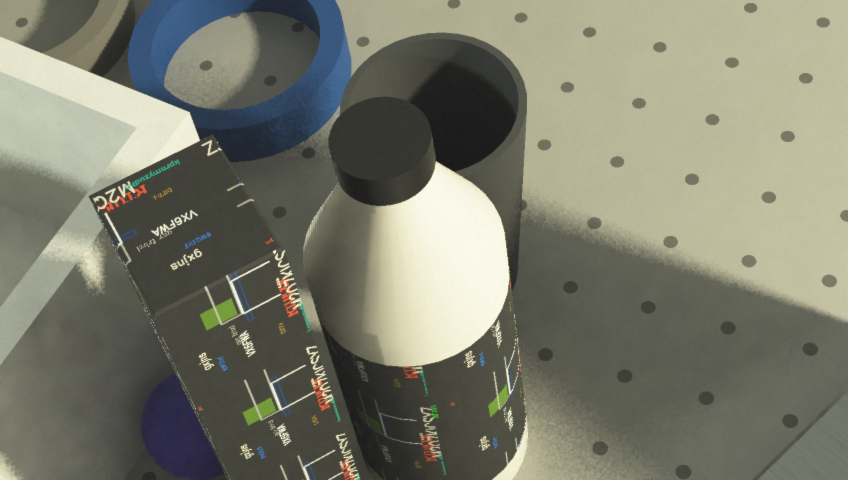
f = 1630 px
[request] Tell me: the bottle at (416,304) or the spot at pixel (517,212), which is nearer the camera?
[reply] bottle at (416,304)
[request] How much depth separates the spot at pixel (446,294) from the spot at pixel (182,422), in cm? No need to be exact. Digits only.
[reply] 10
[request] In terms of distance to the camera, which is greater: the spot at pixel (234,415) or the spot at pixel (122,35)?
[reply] spot at pixel (122,35)
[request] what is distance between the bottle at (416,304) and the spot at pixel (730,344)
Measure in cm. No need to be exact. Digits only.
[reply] 19
